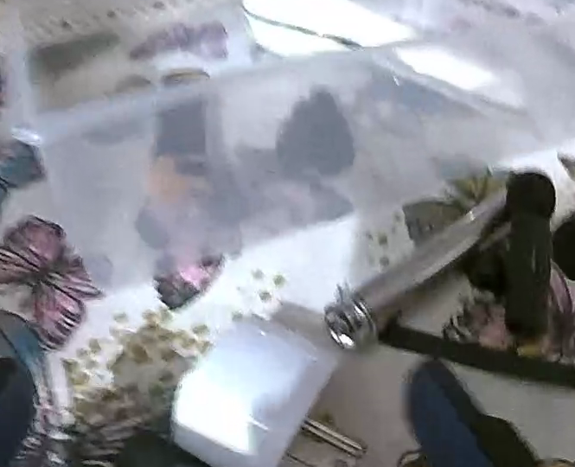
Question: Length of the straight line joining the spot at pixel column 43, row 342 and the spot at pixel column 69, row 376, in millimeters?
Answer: 16 millimeters

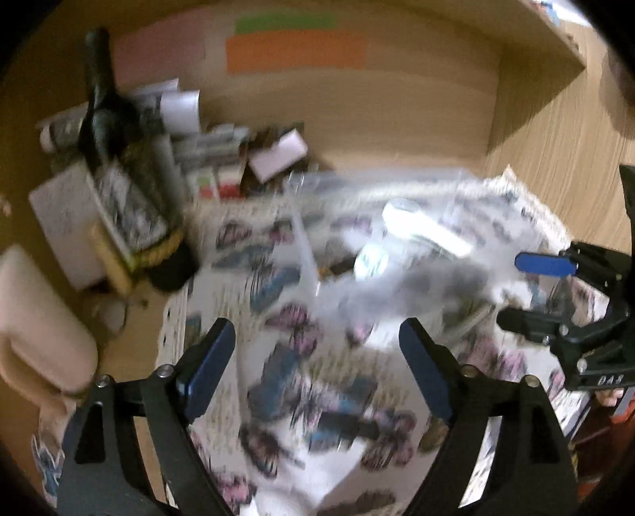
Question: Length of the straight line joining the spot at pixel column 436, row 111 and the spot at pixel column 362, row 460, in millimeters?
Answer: 496 millimeters

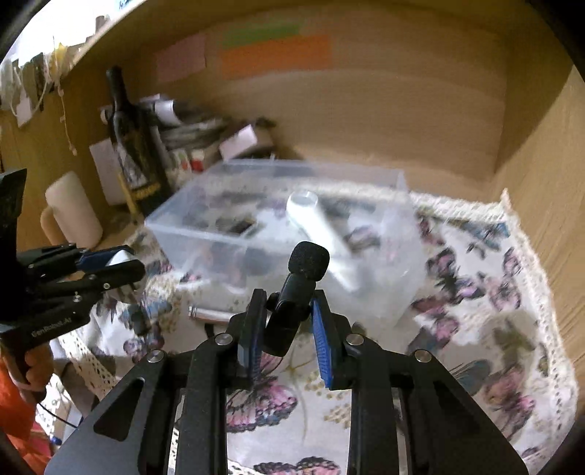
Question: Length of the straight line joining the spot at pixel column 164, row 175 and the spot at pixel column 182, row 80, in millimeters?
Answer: 218 millimeters

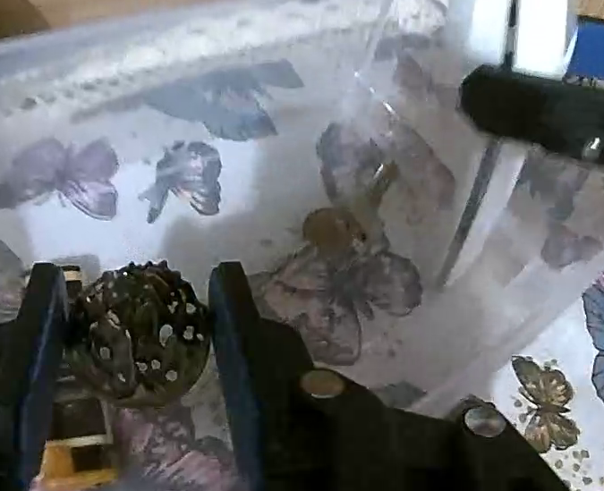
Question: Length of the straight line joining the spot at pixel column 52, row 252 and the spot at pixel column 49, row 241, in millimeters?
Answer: 5 millimeters

